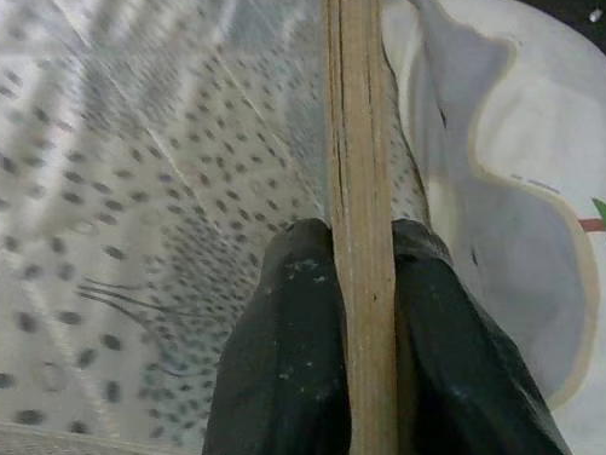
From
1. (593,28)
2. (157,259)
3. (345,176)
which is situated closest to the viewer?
(345,176)

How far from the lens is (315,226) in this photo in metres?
0.089

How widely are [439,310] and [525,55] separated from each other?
45.1 cm

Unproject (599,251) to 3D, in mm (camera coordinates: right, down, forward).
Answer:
(187, 15, 305)

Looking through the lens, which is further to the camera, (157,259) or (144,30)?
(144,30)

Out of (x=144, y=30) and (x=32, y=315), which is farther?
(x=144, y=30)

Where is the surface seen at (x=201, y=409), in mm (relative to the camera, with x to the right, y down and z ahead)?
(-45, 80, 219)

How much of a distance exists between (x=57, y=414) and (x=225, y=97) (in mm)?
226

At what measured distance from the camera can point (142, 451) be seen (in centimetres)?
19.6

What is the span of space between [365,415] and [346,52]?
0.189ft

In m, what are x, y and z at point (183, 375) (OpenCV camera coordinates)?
(-0.053, 0.066, 0.221)

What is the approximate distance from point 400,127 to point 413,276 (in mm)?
455

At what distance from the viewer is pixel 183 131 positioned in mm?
298

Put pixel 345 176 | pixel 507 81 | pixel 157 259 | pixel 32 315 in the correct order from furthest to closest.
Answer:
pixel 507 81 → pixel 157 259 → pixel 32 315 → pixel 345 176

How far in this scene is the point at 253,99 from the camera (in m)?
0.362

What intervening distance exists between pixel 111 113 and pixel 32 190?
0.070 metres

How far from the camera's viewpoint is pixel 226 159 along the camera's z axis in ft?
1.016

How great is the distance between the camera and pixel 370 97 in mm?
80

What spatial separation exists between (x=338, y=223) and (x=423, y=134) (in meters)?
0.418

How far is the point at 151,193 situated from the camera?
0.260 metres

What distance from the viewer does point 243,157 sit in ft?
1.052

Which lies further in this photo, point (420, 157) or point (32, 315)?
point (420, 157)

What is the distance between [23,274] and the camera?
201 mm
